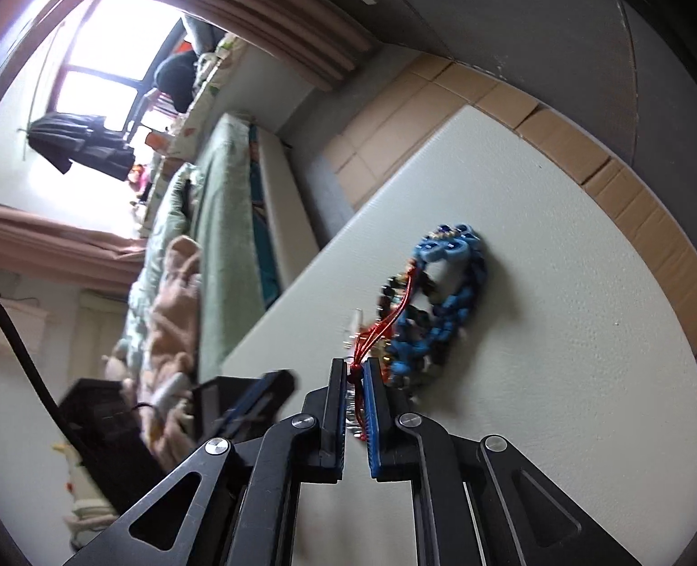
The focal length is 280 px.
Estimate how far from the lens point <449, 277> is. Give it in metres.
=> 0.158m.
Depth to point <516, 430>, please. Give it in metres.
=> 0.108m.
Tell me if point <434, 64> is beyond 2m from the camera.
=> No.
How far is point <434, 64> away from point <449, 277>? Give it in metres.
=> 1.125m.
Pick the farther one: point <141, 250> or point <413, 532>.
=> Point <141, 250>.
Depth-wise, point <438, 247> or point <192, 287>: which comes first?
=> Point <438, 247>.
